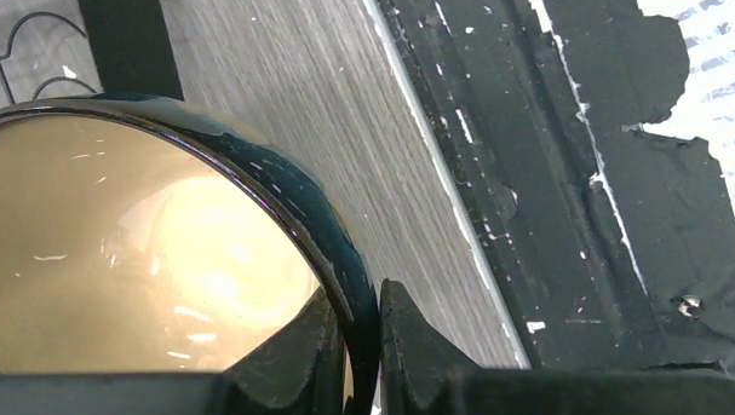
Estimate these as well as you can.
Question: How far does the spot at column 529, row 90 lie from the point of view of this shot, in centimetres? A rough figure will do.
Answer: 23

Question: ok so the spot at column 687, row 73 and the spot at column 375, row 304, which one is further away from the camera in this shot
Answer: spot at column 687, row 73

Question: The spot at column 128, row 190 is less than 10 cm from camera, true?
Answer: No

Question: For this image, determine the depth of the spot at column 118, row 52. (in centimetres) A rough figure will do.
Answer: 23

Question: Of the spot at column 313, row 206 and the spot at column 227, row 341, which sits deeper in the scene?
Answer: spot at column 227, row 341

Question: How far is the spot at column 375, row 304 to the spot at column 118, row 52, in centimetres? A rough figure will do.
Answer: 18

